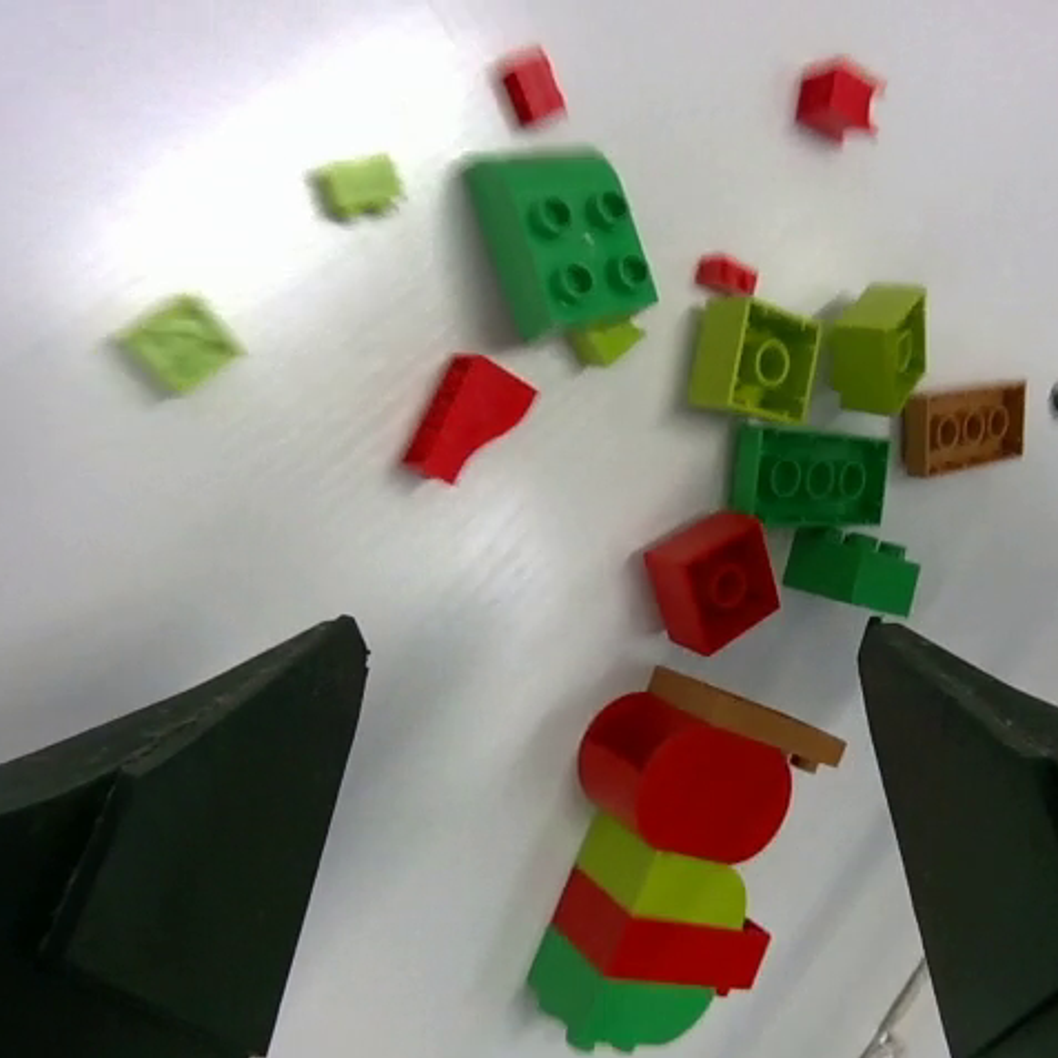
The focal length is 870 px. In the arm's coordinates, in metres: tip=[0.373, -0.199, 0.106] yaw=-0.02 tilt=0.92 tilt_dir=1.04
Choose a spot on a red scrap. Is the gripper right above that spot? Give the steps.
Red scrap: at (484, 400)
Going straight down, the gripper lands at: (428, 574)
Offset right in the image ≈ 0.010 m
Offset up in the image ≈ 0.045 m
Image right, in the arm's axes = (cos(yaw), sin(yaw)) = (cos(-0.02), sin(-0.02)) = (1.000, -0.020)
Image up, in the arm's axes = (-sin(yaw), cos(yaw)) = (0.020, 1.000)
Move = offset right × image right + offset up × image up = 0.010 × (1.000, -0.020) + 0.045 × (0.020, 1.000) = (0.011, 0.045) m
Goal = tip + move = (0.373, -0.199) + (0.011, 0.045) = (0.384, -0.154) m
Length of the move = √(0.011² + 0.045²) = 0.046 m
Lined up (within 0.02 m)? 0.046 ≥ 0.02, so no
